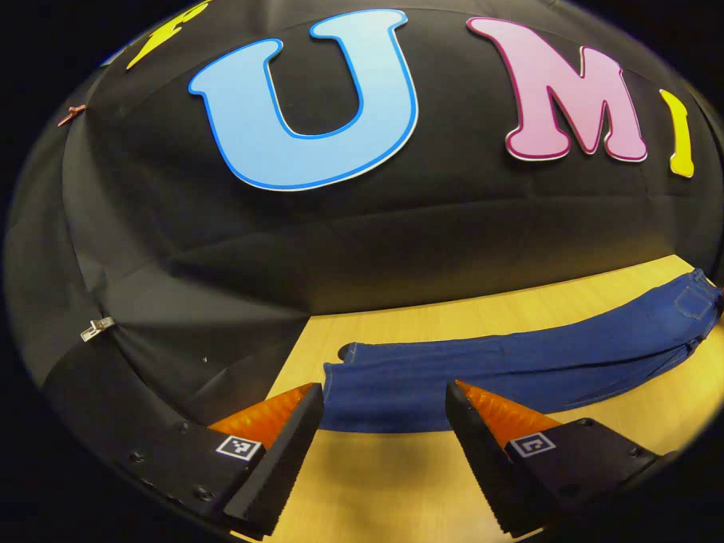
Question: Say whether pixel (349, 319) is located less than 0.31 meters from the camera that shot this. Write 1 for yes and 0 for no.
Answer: 0

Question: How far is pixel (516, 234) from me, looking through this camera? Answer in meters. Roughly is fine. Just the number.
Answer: 0.38

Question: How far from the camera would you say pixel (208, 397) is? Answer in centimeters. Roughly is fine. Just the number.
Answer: 53

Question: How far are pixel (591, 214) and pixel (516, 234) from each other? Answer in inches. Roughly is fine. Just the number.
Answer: 7

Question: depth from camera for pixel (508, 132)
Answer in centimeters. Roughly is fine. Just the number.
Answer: 26

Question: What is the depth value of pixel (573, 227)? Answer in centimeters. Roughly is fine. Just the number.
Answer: 34

